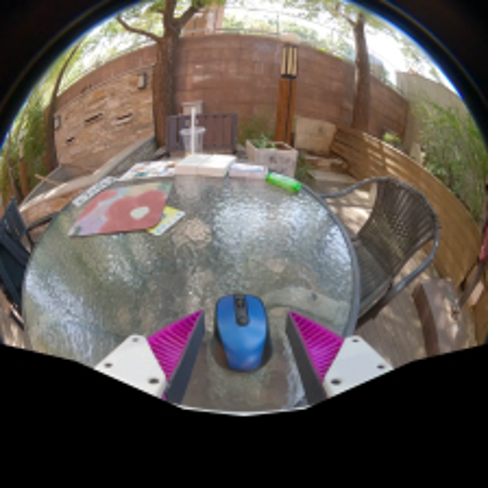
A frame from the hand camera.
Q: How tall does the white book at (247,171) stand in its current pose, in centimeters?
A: roughly 2.2 cm
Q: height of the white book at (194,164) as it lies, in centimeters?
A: roughly 3.0 cm
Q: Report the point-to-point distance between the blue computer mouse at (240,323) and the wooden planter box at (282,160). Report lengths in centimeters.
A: roughly 174.7 cm
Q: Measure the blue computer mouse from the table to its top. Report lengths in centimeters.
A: roughly 3.6 cm
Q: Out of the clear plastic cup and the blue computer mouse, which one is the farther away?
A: the clear plastic cup
